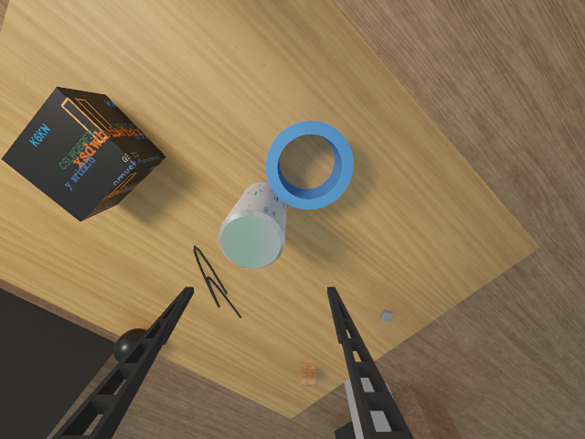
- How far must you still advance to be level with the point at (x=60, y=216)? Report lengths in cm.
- It's 19.9 cm.
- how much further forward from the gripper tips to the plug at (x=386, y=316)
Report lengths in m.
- Something like 0.186 m.
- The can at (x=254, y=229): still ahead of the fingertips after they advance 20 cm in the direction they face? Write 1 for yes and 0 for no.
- 0
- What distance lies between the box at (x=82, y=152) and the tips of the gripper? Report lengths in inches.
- 10.0 in away.
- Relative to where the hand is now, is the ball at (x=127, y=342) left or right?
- Should be left.
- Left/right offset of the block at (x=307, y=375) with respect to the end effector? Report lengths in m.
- 0.053 m right or so.
